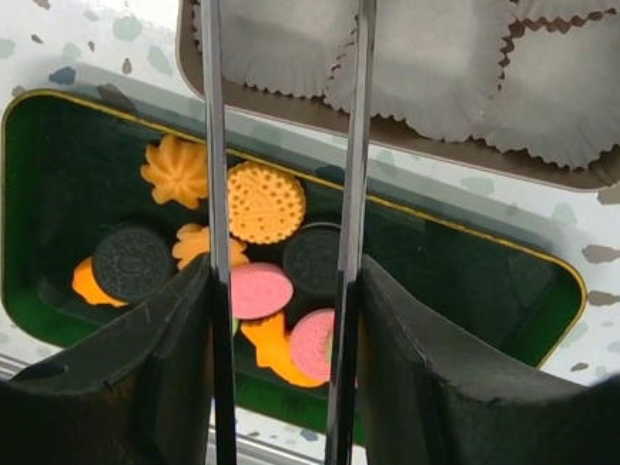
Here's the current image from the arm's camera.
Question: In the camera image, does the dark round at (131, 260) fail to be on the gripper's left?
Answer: no

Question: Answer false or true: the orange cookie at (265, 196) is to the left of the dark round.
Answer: false

